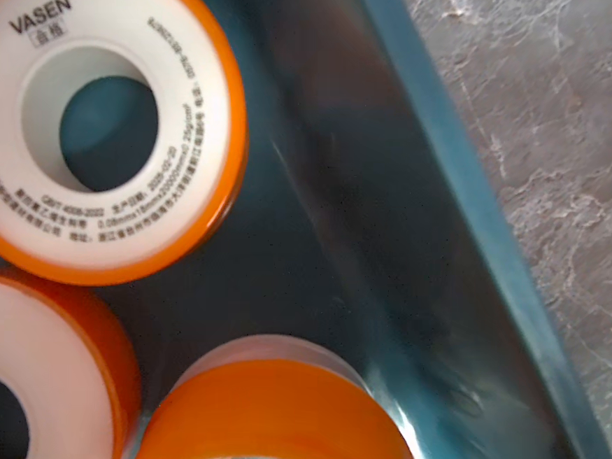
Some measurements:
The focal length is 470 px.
Pixel (182, 140): less than 0.06 m from camera? True or false?
Answer: False
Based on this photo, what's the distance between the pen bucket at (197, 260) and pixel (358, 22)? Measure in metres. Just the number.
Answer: Not in view
Where in the image can you see the storage box?
Answer: (400, 118)
I'd like the distance from the camera to pixel (14, 411). Measure in metres. Just the number.
Answer: 0.124
